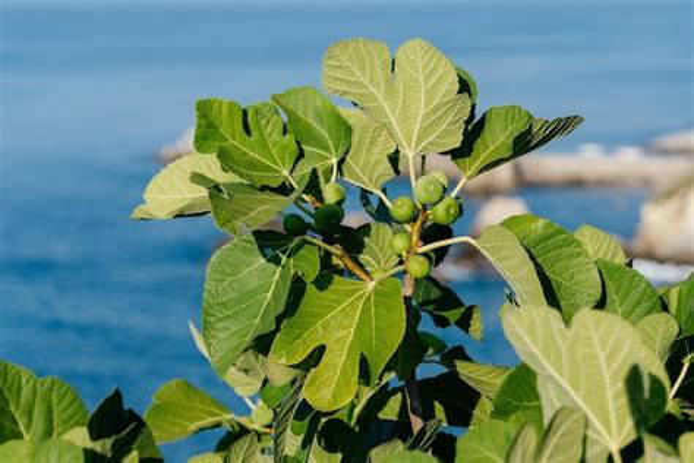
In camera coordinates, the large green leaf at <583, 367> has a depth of one hundred eighty-one centimetres.
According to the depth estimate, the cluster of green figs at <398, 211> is two hundred twenty-four centimetres from the camera.
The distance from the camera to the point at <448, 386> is two hundred forty-one centimetres.
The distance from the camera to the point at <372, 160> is two hundred thirty centimetres.
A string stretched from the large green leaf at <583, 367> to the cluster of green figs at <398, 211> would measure forty-nine centimetres.
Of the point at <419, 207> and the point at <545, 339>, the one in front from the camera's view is the point at <545, 339>.
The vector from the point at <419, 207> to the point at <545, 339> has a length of fifty centimetres.
